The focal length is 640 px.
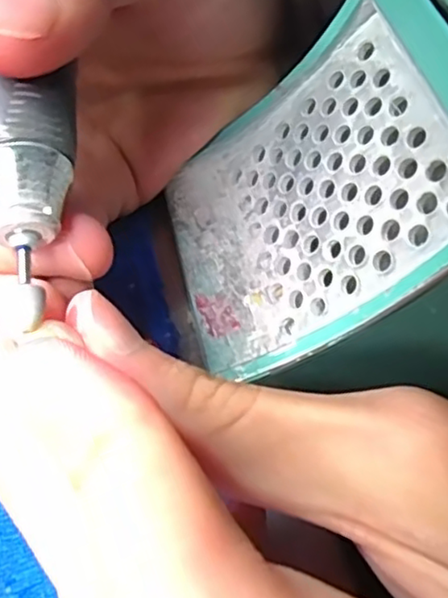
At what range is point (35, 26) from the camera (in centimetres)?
9.6

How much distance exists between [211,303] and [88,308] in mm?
62

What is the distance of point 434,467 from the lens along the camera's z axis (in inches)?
4.17

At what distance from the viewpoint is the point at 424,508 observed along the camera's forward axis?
10.5cm

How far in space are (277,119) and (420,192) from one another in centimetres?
5.3

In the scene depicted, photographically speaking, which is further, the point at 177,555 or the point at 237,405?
the point at 237,405

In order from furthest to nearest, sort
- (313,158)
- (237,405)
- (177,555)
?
(313,158)
(237,405)
(177,555)

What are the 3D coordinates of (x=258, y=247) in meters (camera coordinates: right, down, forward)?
(0.009, -0.015, 0.174)

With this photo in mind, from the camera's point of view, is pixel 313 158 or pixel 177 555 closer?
pixel 177 555

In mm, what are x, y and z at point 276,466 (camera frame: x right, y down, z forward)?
(8, 26, 108)

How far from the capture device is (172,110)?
175 mm

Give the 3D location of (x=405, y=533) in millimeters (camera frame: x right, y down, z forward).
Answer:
(27, 35, 103)

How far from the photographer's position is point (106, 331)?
10.9cm

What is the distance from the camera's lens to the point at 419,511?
10.4 centimetres

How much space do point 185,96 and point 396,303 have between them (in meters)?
0.085

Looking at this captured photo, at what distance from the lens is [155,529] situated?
7.1 cm

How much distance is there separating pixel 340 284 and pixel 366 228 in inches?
0.57

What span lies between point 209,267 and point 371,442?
0.078 meters

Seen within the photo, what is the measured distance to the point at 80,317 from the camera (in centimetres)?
11.0

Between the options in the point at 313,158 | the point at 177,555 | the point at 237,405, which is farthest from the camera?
the point at 313,158

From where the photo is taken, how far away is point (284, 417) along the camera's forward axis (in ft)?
0.361

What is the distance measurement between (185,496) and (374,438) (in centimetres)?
4.4
